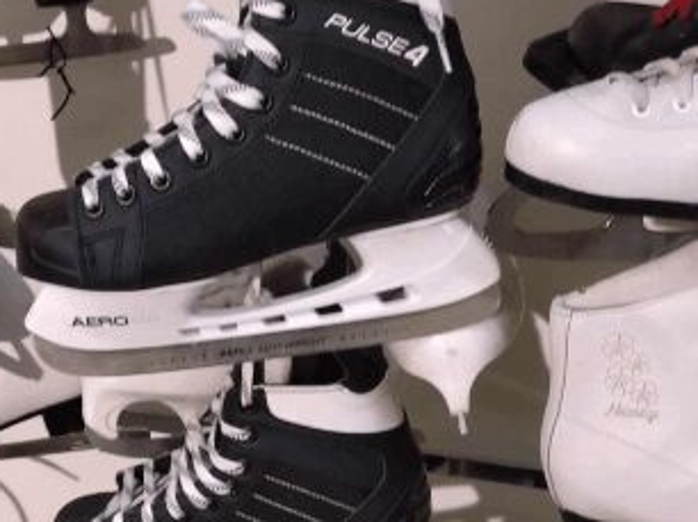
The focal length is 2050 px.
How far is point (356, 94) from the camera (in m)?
1.28
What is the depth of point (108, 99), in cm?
173.0
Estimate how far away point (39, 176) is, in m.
1.79
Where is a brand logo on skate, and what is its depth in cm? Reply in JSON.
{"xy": [377, 39], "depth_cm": 127.8}
